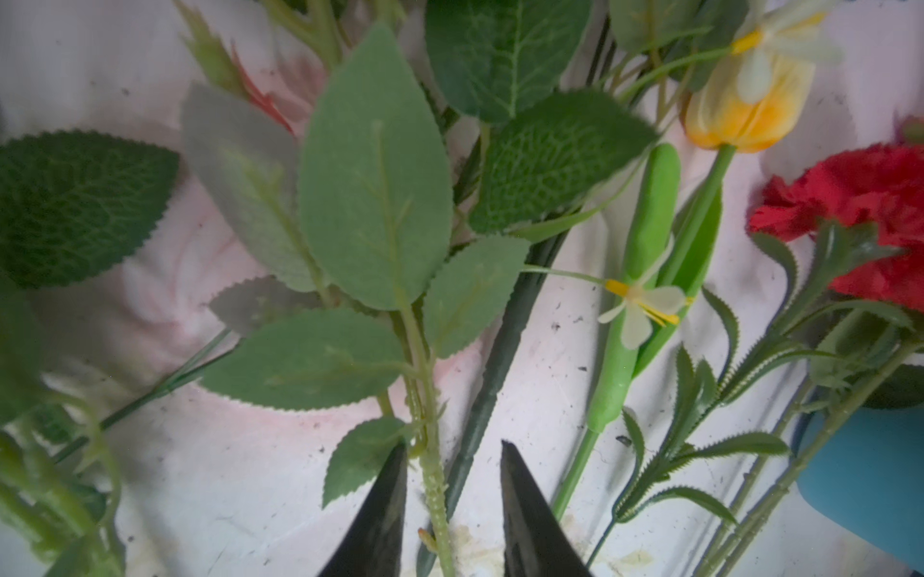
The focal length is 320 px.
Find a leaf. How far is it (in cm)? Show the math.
Location: (84, 185)
Edges: (89, 132), (89, 276)
Span in the image = 276 - 132 = 144 px
True span ≈ 3.0 cm
Distance = focal length × true span / span in the image = 320 × 3.0 / 144 = 6.7 cm
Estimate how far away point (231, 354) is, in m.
0.06
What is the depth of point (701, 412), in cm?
14.6
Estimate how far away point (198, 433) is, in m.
0.10
